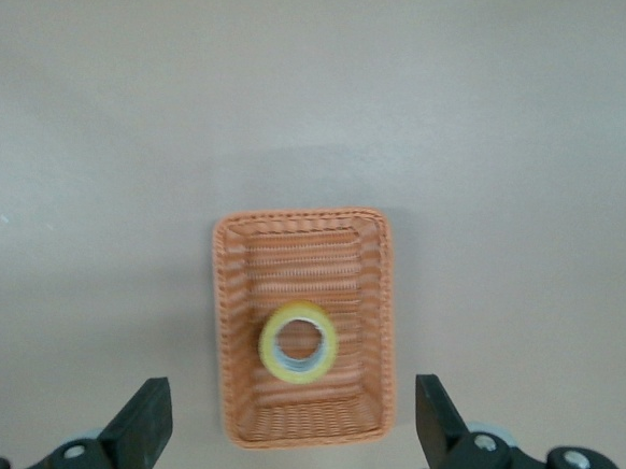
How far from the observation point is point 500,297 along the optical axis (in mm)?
651

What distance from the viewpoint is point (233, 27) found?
1.988 ft

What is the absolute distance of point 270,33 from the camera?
0.61m

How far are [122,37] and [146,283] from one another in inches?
14.32

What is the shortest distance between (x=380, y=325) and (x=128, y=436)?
0.51 m

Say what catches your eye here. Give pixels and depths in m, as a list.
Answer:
- tape [298,343]: 0.649 m
- basket [224,328]: 0.590 m

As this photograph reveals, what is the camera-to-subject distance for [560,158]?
0.64 metres

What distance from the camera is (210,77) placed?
611mm

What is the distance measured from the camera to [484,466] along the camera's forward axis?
9.5cm

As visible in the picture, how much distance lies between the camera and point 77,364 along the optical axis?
0.64m

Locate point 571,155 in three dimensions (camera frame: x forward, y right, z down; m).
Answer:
(0.635, 0.403, -0.123)

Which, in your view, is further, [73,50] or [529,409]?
[529,409]

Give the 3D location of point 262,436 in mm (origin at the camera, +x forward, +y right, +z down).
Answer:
(594, -71, 288)

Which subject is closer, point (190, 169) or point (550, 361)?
point (190, 169)

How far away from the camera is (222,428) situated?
2.153 ft

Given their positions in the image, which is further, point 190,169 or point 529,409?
point 529,409

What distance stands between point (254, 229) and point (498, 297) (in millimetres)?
396

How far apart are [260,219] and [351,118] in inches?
8.04
